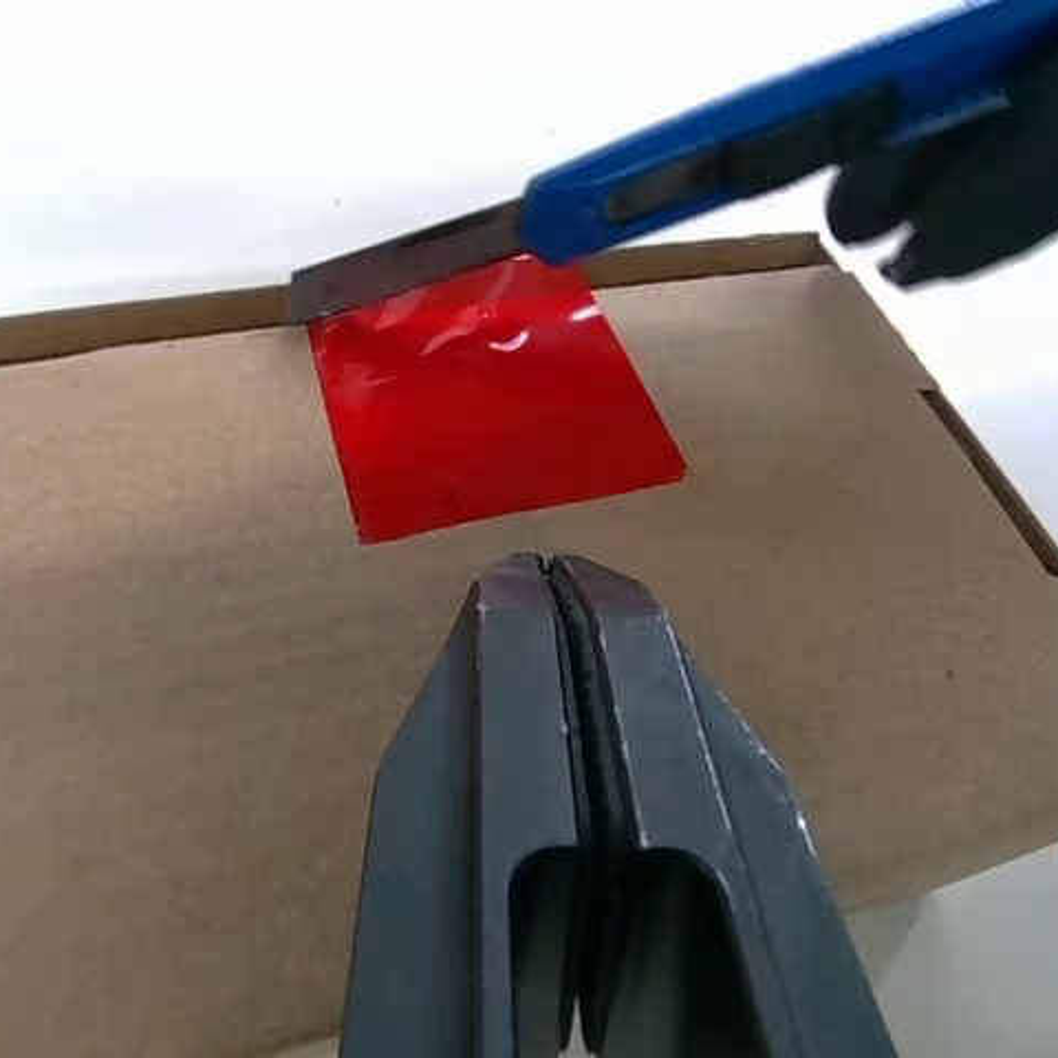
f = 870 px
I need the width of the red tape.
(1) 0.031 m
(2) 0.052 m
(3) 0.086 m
(2)
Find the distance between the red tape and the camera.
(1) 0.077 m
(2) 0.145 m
(2)
